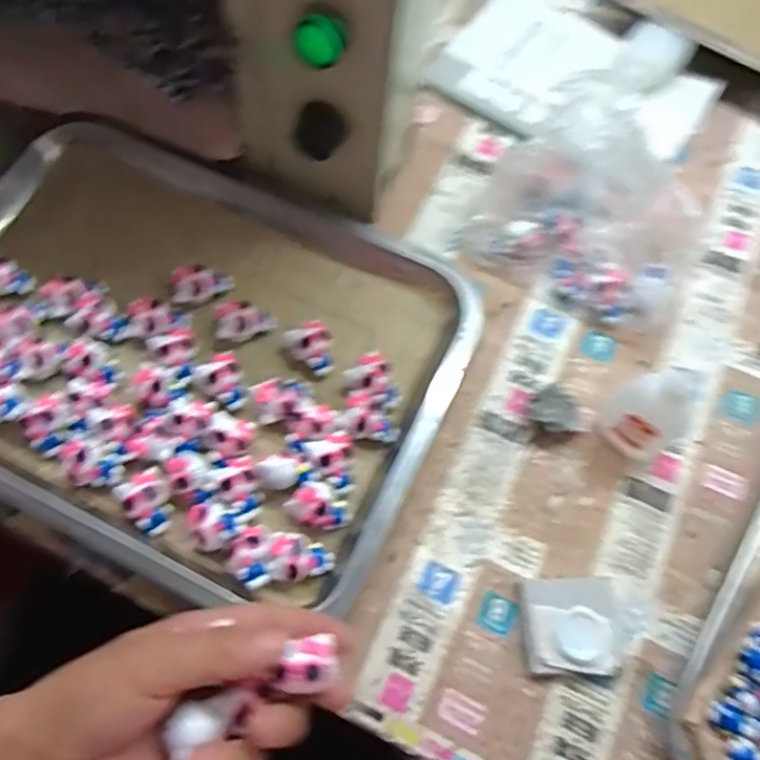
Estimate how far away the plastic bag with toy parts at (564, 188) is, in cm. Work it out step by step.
Opposite edges: (499, 158), (692, 250)
Physical span: about 14.0 cm
Apparent span = sqrt((692 - 499)^2 + (250 - 158)^2) = 214 px
Focal length: about 650 px
Depth = focal length * physical span / apparent span = 650 * 14.0 / 214 = 42.5 cm
